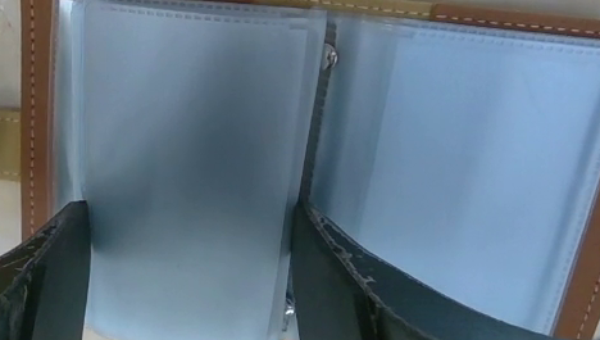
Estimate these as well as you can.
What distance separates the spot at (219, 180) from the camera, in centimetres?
13.7 cm

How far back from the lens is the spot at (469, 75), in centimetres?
13.7 cm

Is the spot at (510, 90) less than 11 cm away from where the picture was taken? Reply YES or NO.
NO

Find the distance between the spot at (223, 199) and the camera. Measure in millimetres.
138 mm

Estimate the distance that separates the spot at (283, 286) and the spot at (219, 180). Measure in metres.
0.034 m

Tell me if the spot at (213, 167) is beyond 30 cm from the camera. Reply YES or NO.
NO

